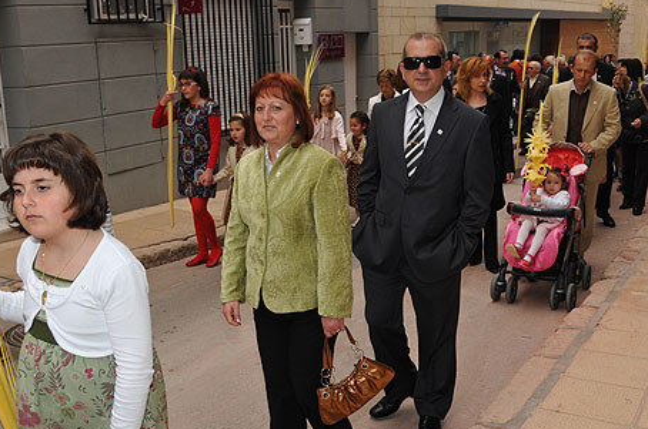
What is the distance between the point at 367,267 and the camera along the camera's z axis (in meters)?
4.22

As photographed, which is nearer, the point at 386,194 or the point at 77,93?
the point at 386,194

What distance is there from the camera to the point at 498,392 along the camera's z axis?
4.87 metres

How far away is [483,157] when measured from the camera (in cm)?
394

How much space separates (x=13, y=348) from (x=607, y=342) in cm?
426

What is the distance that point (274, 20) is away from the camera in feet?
42.1

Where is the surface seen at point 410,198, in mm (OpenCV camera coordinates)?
(445, -81, 4003)

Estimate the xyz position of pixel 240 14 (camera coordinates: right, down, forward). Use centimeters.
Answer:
(-134, -320, 1239)

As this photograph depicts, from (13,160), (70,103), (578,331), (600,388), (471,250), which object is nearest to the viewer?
(13,160)

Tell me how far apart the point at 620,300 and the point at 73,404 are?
5017 mm

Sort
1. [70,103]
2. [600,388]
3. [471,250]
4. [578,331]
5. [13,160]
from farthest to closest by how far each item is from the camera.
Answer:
[70,103] > [578,331] > [600,388] > [471,250] > [13,160]

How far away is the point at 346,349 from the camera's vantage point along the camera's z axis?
567 cm

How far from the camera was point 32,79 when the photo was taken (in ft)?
29.0

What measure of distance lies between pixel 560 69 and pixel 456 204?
1190cm

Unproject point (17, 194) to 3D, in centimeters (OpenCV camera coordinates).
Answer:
(-94, -6, 235)

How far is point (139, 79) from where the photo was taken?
10310 mm

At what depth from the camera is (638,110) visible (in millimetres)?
10158

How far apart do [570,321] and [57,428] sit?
4374 millimetres

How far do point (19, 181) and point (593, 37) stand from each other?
23.3 feet

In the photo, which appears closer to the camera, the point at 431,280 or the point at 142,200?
the point at 431,280

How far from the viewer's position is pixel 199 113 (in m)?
7.60

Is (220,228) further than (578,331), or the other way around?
(220,228)

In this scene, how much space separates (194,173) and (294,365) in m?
4.61
